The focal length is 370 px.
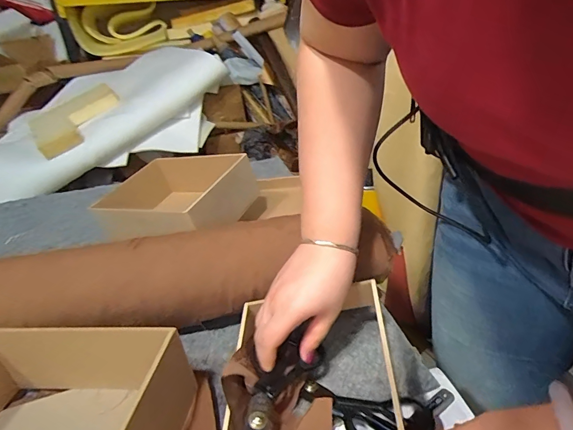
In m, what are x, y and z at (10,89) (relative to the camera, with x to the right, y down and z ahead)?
(-1.068, -0.487, 1.488)

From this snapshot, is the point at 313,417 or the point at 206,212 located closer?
the point at 313,417

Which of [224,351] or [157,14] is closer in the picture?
[224,351]

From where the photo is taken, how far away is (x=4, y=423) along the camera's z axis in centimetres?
39.0

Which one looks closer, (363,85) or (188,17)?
(363,85)

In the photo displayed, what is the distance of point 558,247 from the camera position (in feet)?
1.066

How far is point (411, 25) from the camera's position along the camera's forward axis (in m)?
0.210

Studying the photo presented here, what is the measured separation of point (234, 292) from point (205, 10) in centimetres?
174.0

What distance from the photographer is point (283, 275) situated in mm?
411

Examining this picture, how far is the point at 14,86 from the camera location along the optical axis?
145.8 cm

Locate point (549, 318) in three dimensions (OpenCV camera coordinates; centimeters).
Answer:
(29.6, 11.6, 41.1)

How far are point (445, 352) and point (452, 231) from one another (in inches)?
7.58

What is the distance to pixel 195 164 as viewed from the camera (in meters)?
0.831

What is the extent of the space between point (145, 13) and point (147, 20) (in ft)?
0.161

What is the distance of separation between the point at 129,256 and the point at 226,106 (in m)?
1.368

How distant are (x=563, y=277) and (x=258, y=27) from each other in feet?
5.497

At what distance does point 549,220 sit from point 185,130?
1.468 metres

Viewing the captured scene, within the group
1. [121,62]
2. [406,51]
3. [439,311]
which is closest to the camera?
[406,51]

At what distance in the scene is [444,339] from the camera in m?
0.534

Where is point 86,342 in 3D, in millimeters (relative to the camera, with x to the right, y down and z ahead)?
(-200, 128, 381)

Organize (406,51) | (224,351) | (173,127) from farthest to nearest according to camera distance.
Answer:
1. (173,127)
2. (224,351)
3. (406,51)

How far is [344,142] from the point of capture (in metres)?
0.405

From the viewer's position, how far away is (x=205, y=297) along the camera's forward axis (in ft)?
1.523
